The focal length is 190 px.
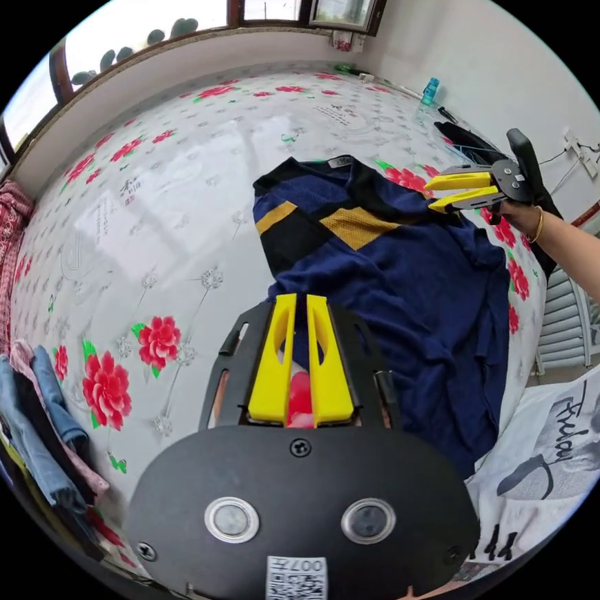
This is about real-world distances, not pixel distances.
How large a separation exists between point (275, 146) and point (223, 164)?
0.142 meters

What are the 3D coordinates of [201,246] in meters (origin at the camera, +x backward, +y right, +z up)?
(-0.308, -0.172, 0.092)

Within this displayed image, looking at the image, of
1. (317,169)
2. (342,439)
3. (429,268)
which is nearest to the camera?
(342,439)

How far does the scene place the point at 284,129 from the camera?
44.1 cm

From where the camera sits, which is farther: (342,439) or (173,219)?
(173,219)

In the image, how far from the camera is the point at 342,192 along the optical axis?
0.345 meters

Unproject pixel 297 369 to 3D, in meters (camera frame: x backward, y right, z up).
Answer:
(-0.254, -0.003, -0.094)

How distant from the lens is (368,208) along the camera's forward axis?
1.072 feet

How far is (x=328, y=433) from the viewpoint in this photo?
1.97 inches

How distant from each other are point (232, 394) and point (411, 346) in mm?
268

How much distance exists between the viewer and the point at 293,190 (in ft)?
1.131

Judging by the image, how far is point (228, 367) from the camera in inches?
2.98

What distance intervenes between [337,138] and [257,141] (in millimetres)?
230

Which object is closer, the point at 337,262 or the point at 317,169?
the point at 337,262

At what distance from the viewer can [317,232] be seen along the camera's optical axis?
0.306m

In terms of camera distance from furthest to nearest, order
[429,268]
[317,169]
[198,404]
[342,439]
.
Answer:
[317,169] > [429,268] > [198,404] > [342,439]

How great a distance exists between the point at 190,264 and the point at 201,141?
1.439ft

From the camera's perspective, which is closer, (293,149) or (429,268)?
(429,268)

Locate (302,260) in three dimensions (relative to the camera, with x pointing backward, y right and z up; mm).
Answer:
(-286, 3, 59)

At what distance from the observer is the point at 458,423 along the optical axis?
22.4 cm

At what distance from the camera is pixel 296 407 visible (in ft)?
0.791

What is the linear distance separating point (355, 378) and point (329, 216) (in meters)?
0.307

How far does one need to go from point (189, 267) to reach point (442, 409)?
0.484 metres
